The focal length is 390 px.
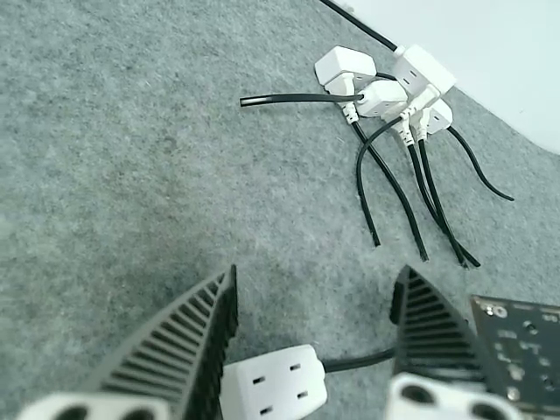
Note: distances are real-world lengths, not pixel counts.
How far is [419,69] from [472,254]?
0.17m

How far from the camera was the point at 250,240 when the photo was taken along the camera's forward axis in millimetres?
223

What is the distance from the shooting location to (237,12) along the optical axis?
31.6 cm

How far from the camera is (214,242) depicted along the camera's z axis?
20.9 centimetres

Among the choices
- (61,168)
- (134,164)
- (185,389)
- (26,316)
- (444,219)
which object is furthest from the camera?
(444,219)

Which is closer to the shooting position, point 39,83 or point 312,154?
point 39,83

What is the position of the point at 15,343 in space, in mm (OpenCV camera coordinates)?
(-96, 48, 143)

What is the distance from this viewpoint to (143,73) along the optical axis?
9.14 inches

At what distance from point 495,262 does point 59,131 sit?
0.38 meters

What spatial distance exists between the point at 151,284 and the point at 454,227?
0.955ft

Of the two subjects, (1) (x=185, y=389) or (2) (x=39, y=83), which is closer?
(1) (x=185, y=389)

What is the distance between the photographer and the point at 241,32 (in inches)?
12.08

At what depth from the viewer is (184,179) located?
8.49 inches

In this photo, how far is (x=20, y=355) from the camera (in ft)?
0.47

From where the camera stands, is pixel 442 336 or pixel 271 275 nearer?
pixel 442 336

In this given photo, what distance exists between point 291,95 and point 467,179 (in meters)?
0.26

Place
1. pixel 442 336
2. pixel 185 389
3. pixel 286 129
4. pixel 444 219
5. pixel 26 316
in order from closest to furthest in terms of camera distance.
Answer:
pixel 185 389 → pixel 442 336 → pixel 26 316 → pixel 286 129 → pixel 444 219

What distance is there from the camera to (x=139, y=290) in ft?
0.58

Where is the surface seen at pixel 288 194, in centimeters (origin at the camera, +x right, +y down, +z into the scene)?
(0.6, -1.1, 25.7)

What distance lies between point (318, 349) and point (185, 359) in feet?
0.48

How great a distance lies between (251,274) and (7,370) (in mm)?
113

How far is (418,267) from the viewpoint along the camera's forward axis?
0.31 metres

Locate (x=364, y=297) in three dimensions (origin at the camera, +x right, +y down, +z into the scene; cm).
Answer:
(5.6, 5.7, 25.7)
